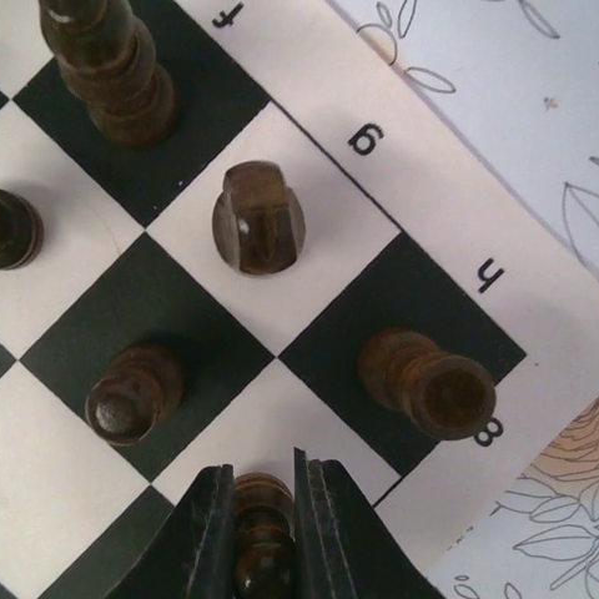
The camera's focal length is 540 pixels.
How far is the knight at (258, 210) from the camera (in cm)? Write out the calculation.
Physical size ≈ 1.6 cm
Endpoints: (258, 160), (258, 276)
Apparent size = 276 - 160 = 116 px
Depth = focal length × physical size / apparent size = 540 × 1.6 / 116 = 7.4 cm
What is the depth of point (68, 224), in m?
0.108
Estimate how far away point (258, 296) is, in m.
0.110
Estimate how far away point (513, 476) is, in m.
0.114
